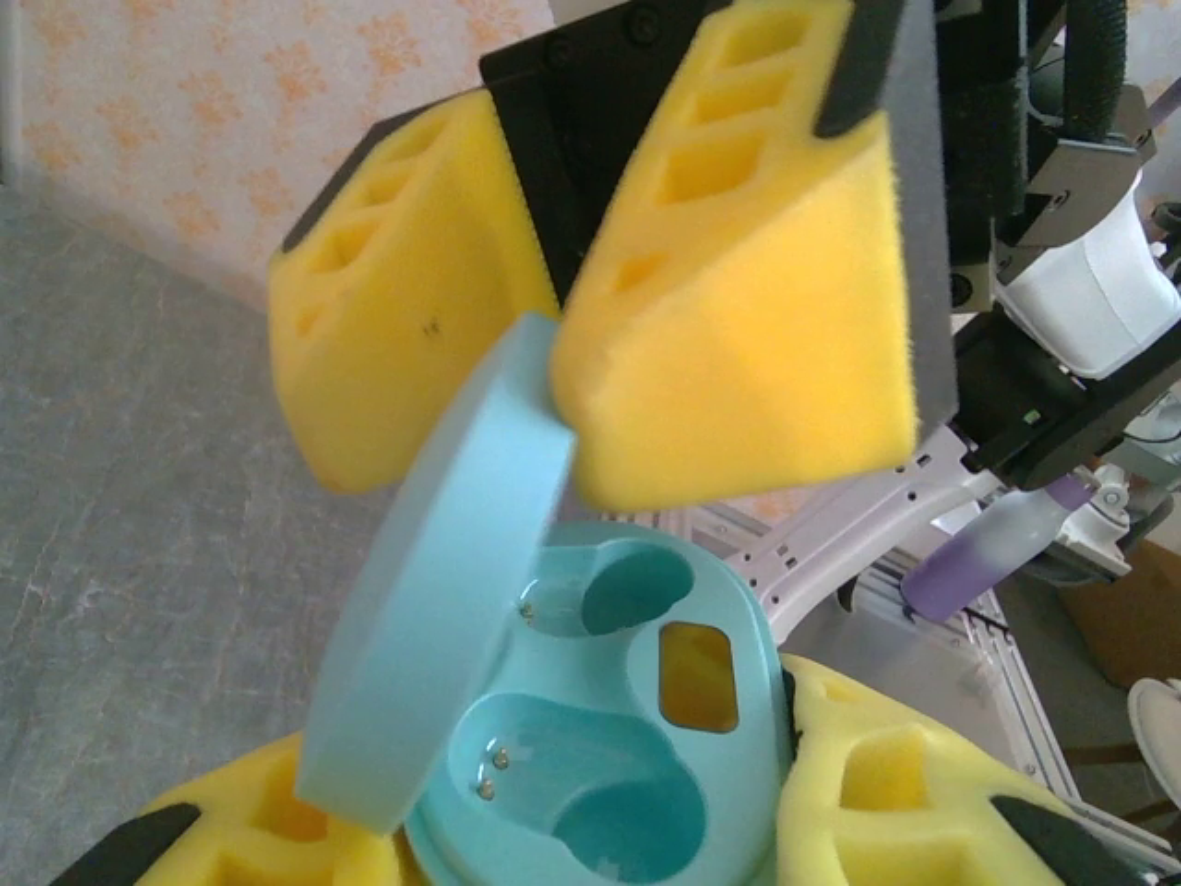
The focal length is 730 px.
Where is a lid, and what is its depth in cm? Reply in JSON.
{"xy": [419, 632], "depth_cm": 5.6}
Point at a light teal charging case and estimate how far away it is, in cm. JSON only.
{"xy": [560, 706], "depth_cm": 7.4}
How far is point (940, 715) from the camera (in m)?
0.784
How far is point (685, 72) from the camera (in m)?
0.082
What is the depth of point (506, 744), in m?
0.073
